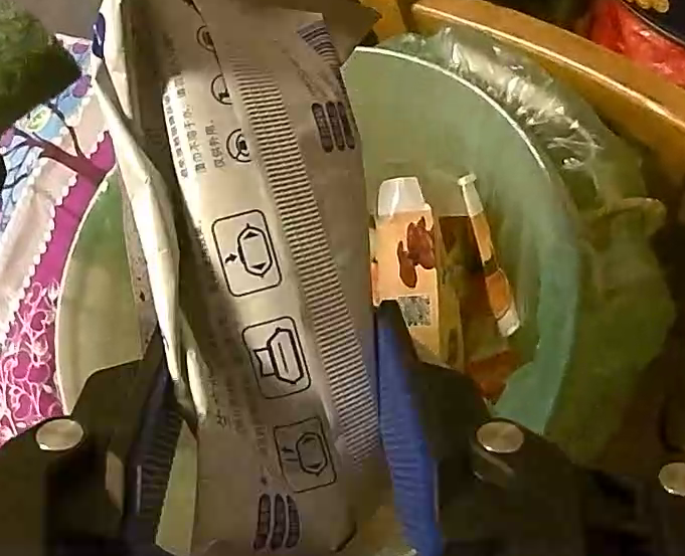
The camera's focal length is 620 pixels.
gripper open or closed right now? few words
closed on a package
How far does the crumpled white plastic package at (x=251, y=239) sit from the surface at (x=0, y=331), in centimeters? Return JSON.
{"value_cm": 35.3}
The spot at (x=665, y=120) from the bin at (x=542, y=201), distance, in centimeters? Return JSON.
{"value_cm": 6.6}
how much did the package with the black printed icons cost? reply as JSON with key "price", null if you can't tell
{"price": null}
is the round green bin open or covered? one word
open
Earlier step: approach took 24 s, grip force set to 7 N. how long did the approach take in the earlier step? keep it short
24 s
